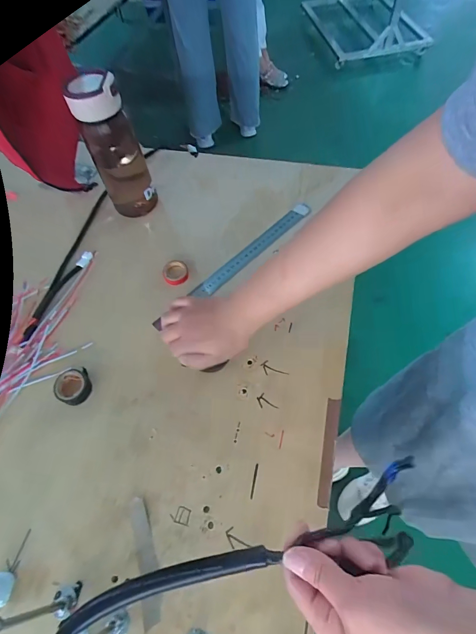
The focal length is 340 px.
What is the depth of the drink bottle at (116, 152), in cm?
53.3
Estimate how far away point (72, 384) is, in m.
0.43
